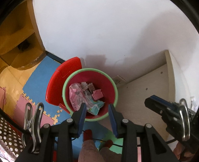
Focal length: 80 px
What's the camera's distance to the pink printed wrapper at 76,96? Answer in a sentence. Its depth is about 37.2 centimetres.
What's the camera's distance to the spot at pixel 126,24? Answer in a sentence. Its depth is about 23.9 centimetres.
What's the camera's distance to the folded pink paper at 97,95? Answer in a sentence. Its depth is about 50.0 centimetres.
